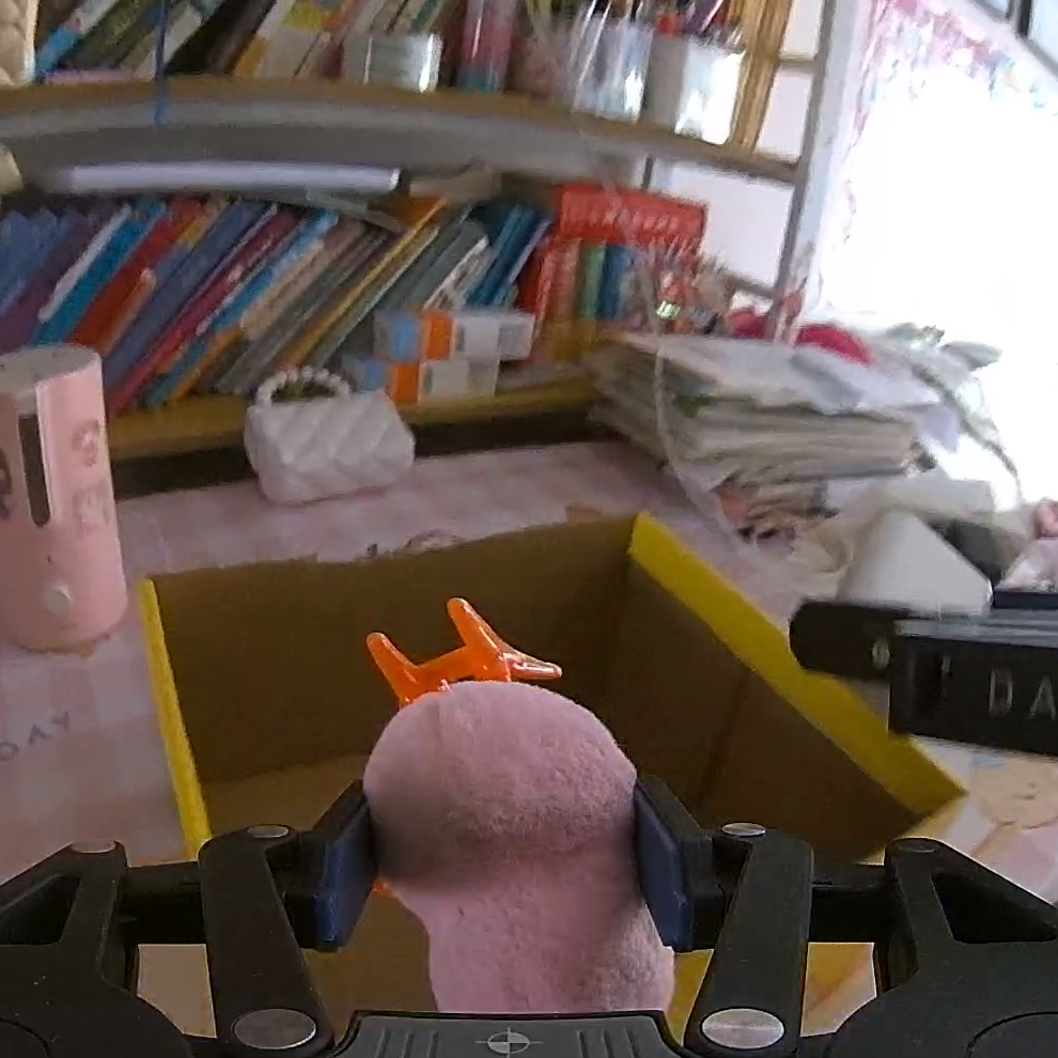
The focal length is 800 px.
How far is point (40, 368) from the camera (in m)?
0.359
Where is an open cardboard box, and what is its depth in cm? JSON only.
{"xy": [253, 679], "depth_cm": 33.5}
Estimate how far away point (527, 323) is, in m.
0.738
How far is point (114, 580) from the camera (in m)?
0.436
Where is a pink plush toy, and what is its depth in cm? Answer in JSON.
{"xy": [510, 828], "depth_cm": 11.7}
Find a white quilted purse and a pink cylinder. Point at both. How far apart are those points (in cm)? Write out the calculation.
White quilted purse: pixel (328, 449), depth ~ 59.4 cm
Pink cylinder: pixel (45, 497), depth ~ 36.6 cm
Difference in the image plane ~ 12.1 cm
Depth difference = 59.4 - 36.6 = 22.8 cm
Distance = sqrt(difference in the image plane**2 + depth difference**2) = sqrt(12.1**2 + 22.8**2) = 25.8 cm
